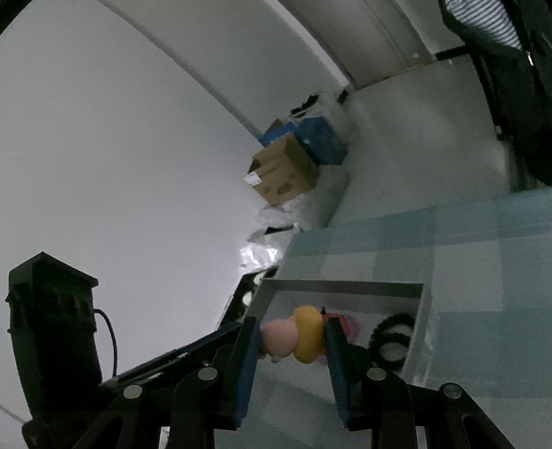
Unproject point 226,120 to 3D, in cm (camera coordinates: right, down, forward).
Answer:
(-26.0, -54.4, 124.5)

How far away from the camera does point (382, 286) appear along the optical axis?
179 mm

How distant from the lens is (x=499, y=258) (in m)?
0.163

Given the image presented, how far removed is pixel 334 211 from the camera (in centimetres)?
113.5

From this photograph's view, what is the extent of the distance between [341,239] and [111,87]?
3.864ft

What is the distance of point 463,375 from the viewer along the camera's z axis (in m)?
0.127

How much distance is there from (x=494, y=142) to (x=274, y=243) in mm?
1060

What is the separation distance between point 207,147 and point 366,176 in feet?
2.497

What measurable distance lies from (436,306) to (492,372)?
0.269 feet

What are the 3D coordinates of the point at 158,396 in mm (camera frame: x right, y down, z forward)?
(-40, 53, 63)

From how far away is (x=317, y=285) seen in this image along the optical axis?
0.769ft

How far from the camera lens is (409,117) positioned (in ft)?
4.123

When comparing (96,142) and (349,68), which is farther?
(349,68)

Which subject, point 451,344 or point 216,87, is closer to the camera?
point 451,344

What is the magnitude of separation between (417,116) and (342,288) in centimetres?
141.2

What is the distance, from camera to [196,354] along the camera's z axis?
0.392 feet

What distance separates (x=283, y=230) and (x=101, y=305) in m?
0.863

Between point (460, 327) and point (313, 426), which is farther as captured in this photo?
point (313, 426)

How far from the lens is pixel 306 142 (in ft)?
4.022

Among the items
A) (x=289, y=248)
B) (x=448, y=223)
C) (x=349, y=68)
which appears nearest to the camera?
(x=448, y=223)

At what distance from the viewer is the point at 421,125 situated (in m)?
1.126

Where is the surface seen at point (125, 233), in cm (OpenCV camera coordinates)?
(-58.3, 1.5, 87.2)

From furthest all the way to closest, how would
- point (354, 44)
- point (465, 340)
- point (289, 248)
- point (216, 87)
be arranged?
point (354, 44), point (216, 87), point (289, 248), point (465, 340)
